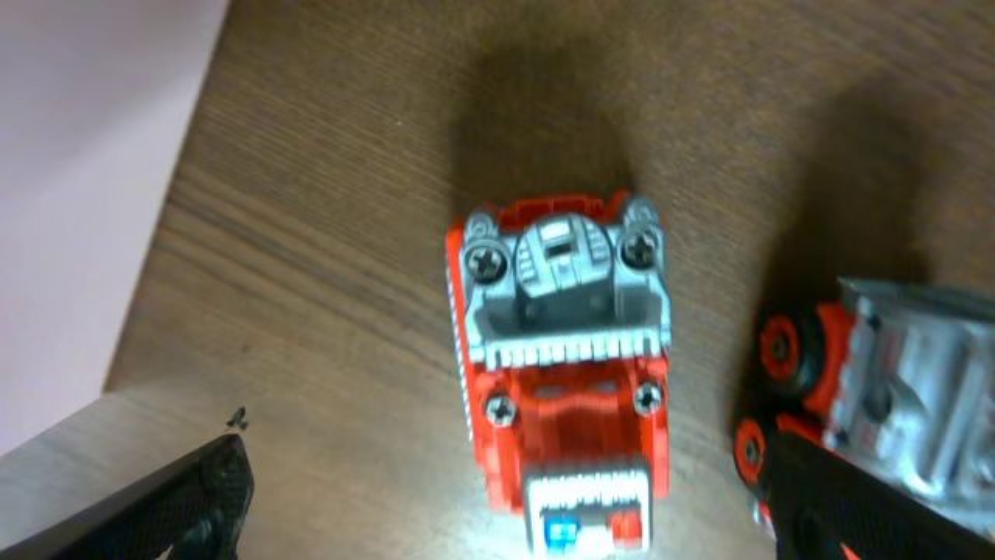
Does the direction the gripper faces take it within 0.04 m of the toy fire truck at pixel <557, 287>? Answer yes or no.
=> Yes
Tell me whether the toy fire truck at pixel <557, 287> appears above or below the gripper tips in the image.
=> Above.
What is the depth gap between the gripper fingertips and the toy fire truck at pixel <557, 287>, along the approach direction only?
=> About 0.045 m.
